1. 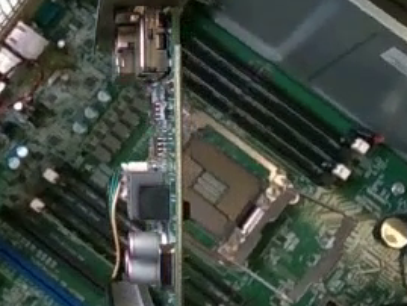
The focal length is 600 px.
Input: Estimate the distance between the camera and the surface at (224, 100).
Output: 40.7 cm.
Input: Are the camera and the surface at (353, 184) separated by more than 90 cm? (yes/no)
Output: No.
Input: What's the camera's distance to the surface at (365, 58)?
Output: 32.8 cm.
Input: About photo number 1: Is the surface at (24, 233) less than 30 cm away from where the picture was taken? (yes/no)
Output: No.
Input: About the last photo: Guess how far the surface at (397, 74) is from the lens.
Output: 32.5 cm.
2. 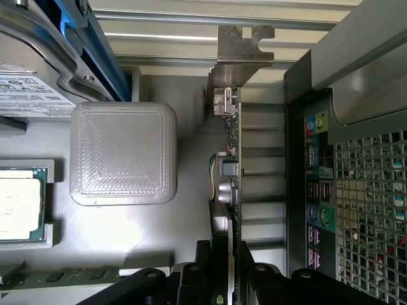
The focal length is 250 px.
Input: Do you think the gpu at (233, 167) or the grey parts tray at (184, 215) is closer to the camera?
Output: The gpu.
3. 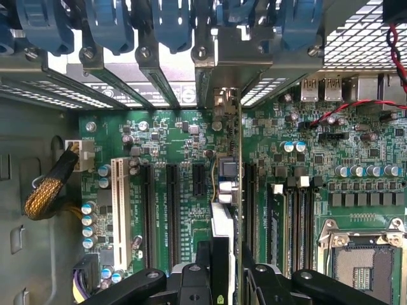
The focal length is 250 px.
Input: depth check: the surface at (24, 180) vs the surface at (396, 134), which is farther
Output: The surface at (396, 134).
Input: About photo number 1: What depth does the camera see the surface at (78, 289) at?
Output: 38.4 cm.
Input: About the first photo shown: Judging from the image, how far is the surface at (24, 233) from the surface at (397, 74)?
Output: 23.8 cm.
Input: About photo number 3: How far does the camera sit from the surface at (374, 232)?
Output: 20.5 cm.
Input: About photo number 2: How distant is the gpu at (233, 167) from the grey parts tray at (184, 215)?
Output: 9.6 cm.
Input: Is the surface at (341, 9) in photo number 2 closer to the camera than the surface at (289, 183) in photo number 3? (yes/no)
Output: No.
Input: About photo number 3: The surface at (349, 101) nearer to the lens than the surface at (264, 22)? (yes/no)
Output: No.
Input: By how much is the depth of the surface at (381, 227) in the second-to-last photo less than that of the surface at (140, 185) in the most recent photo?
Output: 7.4 cm.
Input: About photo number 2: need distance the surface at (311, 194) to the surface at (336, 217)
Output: 3.2 cm.
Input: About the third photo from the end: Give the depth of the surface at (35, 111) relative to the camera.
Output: 38.9 cm.
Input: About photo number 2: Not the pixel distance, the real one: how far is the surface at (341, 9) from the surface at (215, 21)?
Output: 12.3 cm.
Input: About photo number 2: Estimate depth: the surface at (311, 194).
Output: 19.5 cm.
